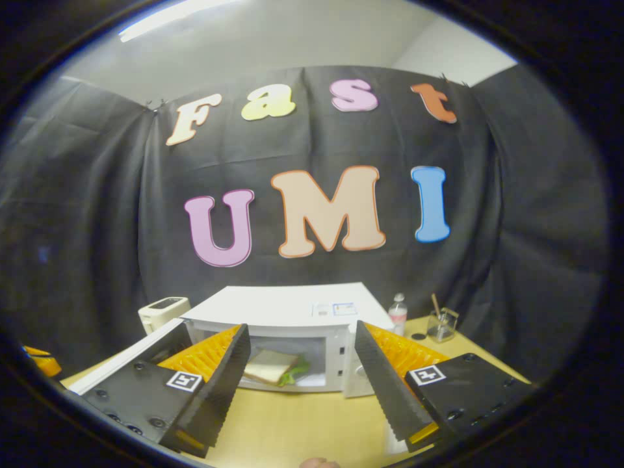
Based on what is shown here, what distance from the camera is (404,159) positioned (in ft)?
2.13

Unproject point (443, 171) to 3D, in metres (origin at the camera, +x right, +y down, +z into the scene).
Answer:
(0.507, -0.270, 0.646)

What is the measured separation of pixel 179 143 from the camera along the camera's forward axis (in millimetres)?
685

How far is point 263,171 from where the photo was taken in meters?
0.68

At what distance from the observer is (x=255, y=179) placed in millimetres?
679

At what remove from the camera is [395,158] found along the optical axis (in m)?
0.65

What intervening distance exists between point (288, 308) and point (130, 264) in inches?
28.42

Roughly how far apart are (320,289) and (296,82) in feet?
3.00

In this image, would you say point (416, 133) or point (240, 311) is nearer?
point (240, 311)

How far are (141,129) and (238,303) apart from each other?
44.13 inches

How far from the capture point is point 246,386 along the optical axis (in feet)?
1.15

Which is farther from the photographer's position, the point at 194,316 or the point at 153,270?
the point at 153,270

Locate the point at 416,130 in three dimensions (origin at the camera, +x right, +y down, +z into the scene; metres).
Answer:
(0.412, -0.457, 0.639)

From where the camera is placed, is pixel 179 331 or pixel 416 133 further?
pixel 416 133

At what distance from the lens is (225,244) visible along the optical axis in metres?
0.69

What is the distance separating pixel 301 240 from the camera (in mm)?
676

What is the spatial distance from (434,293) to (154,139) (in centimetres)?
147.4

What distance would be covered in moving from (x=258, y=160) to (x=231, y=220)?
25.6 centimetres

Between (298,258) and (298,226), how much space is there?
0.12 m

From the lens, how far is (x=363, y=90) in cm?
64.4

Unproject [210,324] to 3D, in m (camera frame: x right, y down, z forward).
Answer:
(-0.196, 0.199, 0.334)
